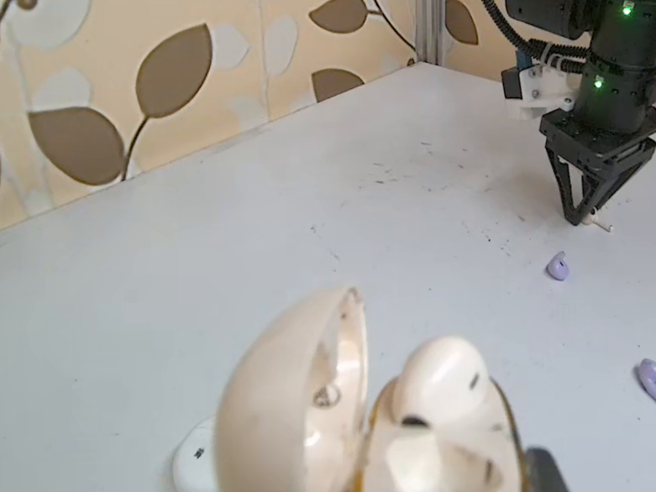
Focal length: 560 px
the spot at <149, 101> depth (from camera)	26.2 inches
the spot at <71, 479> depth from viewpoint	14.3 inches
the spot at <429, 15> depth (from camera)	35.0 inches
viewer distance to the spot at <243, 153>	26.7 inches
range to the spot at <7, 328>	18.8 inches
the spot at <97, 169> observed depth	26.0 inches
the spot at <571, 331> depth estimate	15.2 inches
